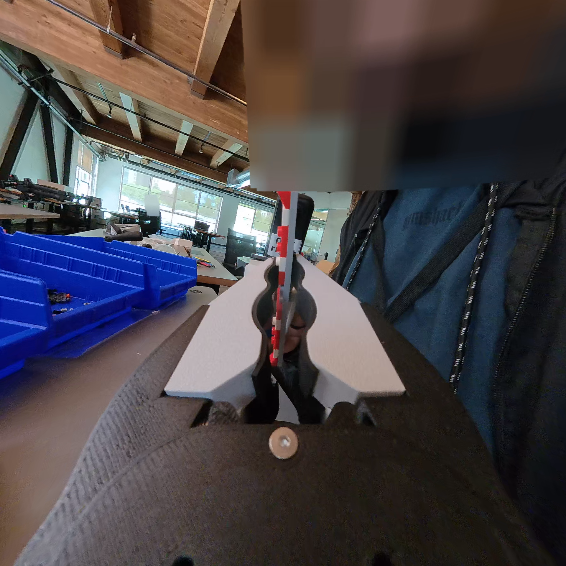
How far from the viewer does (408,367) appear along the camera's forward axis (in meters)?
0.070

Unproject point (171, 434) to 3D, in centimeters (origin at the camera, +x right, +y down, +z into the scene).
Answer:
(-2.6, 3.5, 5.5)

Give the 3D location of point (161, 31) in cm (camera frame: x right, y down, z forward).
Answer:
(-169.3, -351.6, 331.5)

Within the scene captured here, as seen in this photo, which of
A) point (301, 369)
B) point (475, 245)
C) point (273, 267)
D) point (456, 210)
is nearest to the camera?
point (301, 369)

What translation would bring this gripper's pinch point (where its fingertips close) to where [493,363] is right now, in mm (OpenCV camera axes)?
(144, 71, 11)

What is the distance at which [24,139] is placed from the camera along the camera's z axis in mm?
4491

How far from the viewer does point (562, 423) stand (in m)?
0.132

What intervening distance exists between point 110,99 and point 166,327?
6.817 m

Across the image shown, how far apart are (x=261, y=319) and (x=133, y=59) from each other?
5.597m

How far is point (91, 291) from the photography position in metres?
0.478

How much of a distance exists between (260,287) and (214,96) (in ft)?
18.373

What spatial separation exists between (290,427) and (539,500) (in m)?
0.191

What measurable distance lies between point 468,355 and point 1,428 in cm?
38.8

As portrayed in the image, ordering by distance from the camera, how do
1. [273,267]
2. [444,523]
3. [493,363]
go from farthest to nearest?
1. [493,363]
2. [273,267]
3. [444,523]

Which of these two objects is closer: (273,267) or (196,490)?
(196,490)

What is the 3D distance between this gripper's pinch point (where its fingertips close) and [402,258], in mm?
179

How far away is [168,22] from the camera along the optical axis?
3151 millimetres

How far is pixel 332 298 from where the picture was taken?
3.86 inches

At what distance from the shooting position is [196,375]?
0.224 ft

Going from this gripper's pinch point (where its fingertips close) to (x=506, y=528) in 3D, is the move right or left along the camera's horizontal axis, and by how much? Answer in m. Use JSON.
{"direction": "right", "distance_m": 0.040}

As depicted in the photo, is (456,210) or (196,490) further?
(456,210)

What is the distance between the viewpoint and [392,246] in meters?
0.288

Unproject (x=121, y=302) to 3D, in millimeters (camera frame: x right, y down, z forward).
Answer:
(-285, 34, 419)

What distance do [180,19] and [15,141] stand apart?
3.939 metres

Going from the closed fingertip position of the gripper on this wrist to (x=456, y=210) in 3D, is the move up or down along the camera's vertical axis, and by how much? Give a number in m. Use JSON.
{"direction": "up", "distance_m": 0.053}

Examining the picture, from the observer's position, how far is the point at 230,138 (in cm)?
470.0
